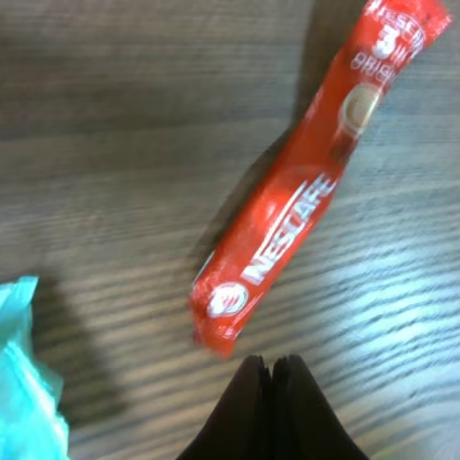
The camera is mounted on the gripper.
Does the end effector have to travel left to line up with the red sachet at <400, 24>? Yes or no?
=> no
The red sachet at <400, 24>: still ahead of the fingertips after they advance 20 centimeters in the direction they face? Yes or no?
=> no
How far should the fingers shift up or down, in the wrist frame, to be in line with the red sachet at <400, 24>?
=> 7.4 centimeters up
